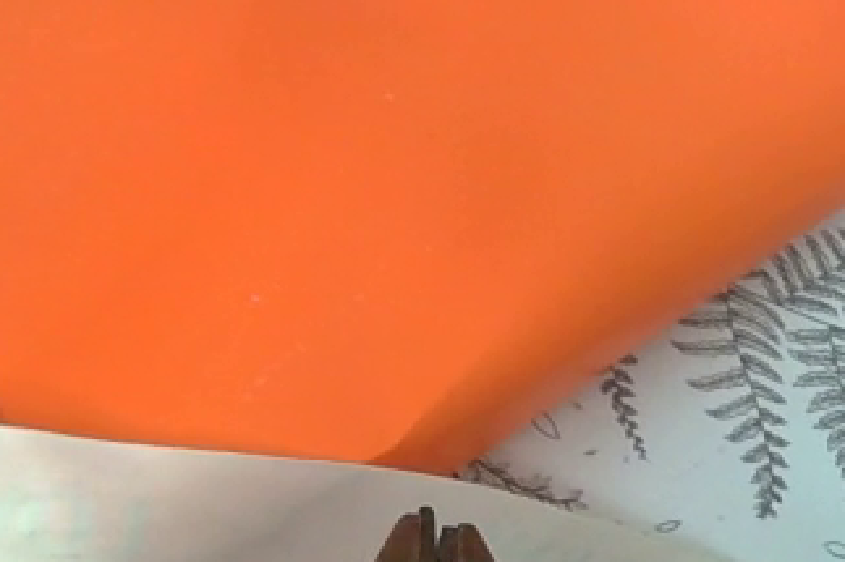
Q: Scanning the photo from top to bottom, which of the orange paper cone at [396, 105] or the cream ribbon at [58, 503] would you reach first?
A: the orange paper cone
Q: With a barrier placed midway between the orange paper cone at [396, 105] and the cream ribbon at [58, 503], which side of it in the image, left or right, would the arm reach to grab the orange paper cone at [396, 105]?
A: right
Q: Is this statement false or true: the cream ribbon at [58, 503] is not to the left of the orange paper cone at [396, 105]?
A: false
